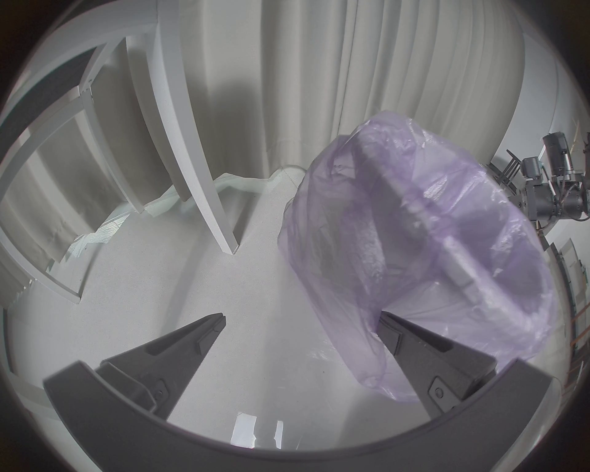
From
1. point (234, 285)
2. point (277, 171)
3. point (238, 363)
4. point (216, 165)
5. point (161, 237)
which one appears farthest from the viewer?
point (277, 171)

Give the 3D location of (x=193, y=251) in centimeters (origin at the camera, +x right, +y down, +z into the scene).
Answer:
(-22.1, 3.2, 31.5)

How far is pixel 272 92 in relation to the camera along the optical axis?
0.279 metres

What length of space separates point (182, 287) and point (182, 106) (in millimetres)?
296

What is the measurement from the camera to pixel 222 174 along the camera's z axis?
465mm

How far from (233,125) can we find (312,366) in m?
0.513

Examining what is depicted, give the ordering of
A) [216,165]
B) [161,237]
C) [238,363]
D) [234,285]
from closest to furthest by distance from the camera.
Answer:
1. [238,363]
2. [234,285]
3. [161,237]
4. [216,165]

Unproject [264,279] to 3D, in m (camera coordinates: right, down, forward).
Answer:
(-0.056, 0.080, 0.290)

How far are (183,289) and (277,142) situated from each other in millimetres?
426

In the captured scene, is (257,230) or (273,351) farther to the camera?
(257,230)

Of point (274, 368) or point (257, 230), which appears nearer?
point (274, 368)

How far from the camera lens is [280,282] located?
288 millimetres

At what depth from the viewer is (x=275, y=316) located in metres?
0.250

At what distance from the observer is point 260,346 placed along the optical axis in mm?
220

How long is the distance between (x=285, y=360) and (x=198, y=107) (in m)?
0.529

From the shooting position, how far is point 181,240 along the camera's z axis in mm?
331

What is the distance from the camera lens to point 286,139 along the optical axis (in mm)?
415

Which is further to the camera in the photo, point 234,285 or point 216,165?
point 216,165

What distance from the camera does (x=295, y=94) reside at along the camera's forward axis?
31.7cm

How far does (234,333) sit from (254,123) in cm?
42.6

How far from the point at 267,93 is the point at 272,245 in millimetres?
337

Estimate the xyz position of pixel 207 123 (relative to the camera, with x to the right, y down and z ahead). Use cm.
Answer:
(-21.3, -27.8, 30.9)

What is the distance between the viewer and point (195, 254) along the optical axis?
0.311 meters
